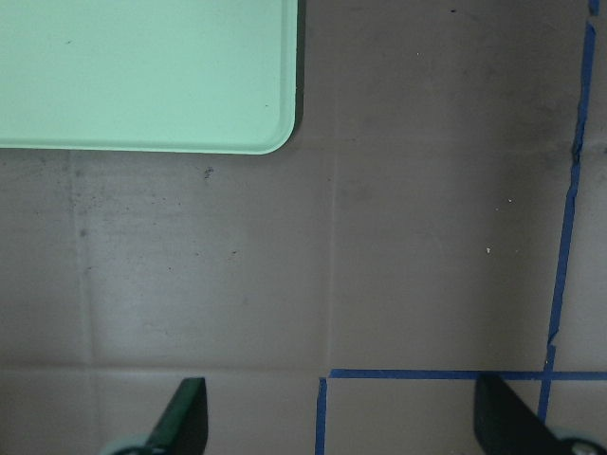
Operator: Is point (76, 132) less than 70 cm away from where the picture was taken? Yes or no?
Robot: Yes.
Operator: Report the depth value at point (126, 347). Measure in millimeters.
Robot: 455 mm.
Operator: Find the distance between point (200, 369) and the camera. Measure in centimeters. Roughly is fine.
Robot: 46 cm.
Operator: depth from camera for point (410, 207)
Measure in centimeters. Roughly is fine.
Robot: 43 cm.
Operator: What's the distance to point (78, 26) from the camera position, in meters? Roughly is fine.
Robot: 0.40 m.
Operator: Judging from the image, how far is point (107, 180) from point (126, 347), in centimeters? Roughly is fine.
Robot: 17 cm.
